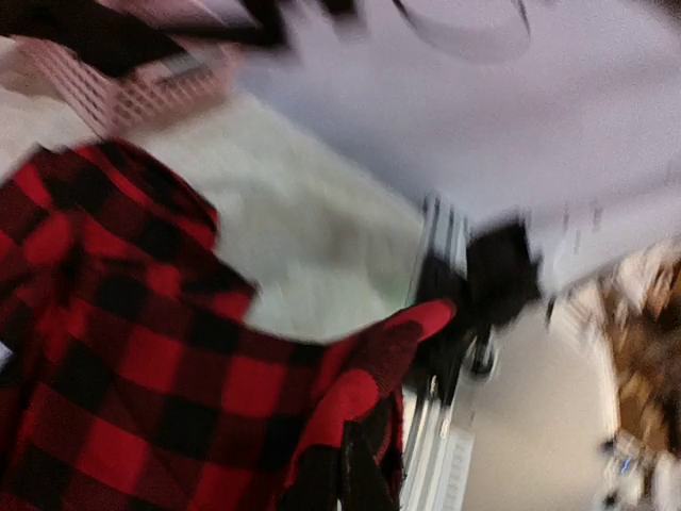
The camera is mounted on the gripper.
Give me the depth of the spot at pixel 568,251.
0.260 meters

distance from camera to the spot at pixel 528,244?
0.289 meters

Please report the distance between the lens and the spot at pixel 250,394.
0.244 meters

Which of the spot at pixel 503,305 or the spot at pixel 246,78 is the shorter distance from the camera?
the spot at pixel 503,305

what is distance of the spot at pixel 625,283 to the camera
0.876 meters

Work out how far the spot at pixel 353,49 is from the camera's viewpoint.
0.409 meters

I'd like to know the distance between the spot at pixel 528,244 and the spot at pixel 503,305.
0.058 meters

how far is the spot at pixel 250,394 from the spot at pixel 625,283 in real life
1.143 meters

